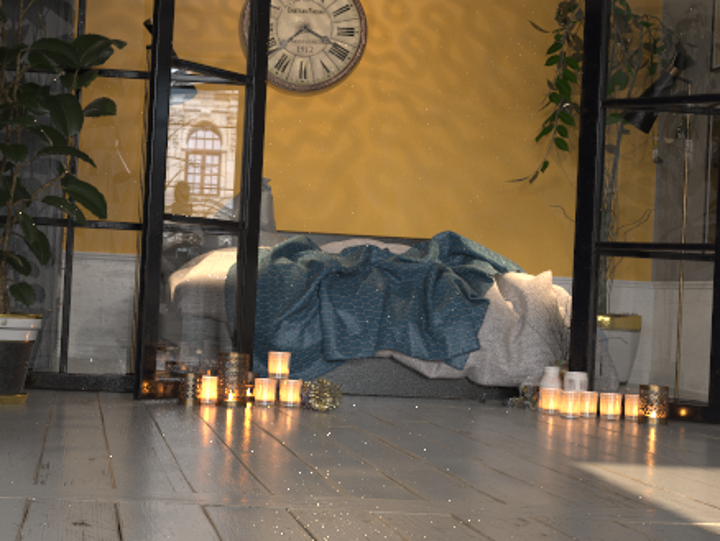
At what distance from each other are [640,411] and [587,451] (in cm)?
125

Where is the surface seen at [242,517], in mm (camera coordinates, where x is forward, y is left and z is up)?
(2574, 209, -437)

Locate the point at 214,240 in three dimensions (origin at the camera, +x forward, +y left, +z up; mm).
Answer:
(5363, 539, 110)

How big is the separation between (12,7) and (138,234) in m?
0.99

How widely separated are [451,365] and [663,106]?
4.41 feet

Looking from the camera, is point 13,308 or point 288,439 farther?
point 13,308

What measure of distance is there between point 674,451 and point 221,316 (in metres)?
1.79

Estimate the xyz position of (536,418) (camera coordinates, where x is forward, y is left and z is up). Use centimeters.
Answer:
(541, -64, -54)

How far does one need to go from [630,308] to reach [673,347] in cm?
22

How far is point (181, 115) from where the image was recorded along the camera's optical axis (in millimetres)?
5185

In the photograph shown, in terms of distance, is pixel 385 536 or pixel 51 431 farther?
pixel 51 431

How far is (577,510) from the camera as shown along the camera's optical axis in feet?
9.65

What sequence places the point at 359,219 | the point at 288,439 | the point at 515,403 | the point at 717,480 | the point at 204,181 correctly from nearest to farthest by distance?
the point at 717,480
the point at 288,439
the point at 204,181
the point at 515,403
the point at 359,219

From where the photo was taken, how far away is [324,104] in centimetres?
833

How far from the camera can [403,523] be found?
264cm

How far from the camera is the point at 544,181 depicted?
8575 millimetres

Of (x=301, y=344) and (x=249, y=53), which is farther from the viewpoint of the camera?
(x=301, y=344)

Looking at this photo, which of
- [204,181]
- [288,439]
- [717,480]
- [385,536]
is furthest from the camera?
[204,181]

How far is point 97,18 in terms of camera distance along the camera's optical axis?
5472mm

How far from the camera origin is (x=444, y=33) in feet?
27.8

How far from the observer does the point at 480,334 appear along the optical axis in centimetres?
611

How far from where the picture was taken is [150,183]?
5.04 meters

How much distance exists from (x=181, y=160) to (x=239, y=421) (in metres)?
1.12
